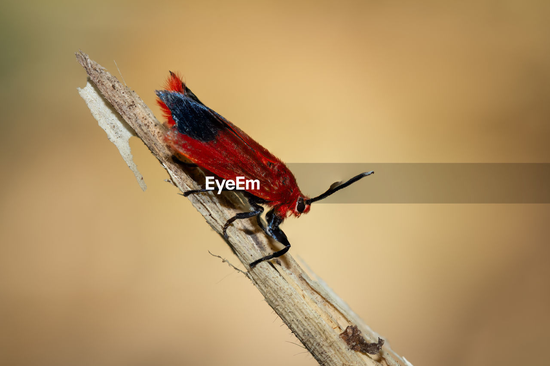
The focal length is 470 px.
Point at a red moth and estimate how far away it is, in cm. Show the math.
Pixel: (235, 160)
Endpoints: (157, 91), (297, 216)
Apparent span = sqrt((297 - 157)**2 + (216 - 91)**2) = 188 px
Physical span ~ 1.4 cm
Depth = focal length * physical span / apparent span = 470 * 1.4 / 188 = 3.5 cm
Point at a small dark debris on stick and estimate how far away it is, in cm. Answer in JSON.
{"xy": [360, 341], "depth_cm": 3.4}
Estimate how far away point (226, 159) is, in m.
0.035
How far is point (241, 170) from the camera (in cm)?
3.5
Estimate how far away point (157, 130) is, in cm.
3.7
